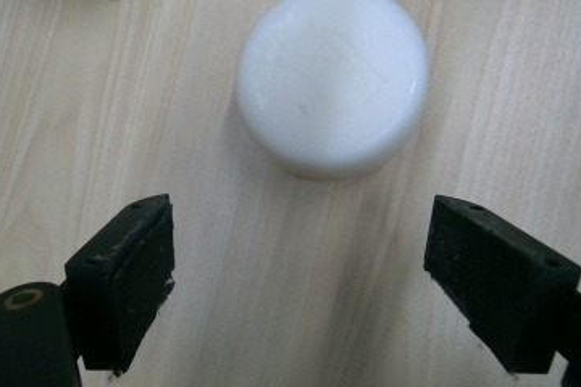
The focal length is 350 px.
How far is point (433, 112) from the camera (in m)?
0.140
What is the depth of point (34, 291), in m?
0.065
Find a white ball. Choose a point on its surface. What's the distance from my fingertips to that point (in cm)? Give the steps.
Where the fingertips would meet: at (299, 216), depth ≈ 11.4 cm
White ball: at (333, 71), depth ≈ 11.2 cm
Forward = object depth - fingertip depth = 11.2 - 11.4 = -0.2 cm
Right of the fingertips ≈ 1.1 cm
Down from the fingertips ≈ -4.6 cm
Distance = √(forward² + right² + down²) = √((-0.2)² + 1.1² + (-4.6)²) = 4.7 cm
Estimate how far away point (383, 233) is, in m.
0.141
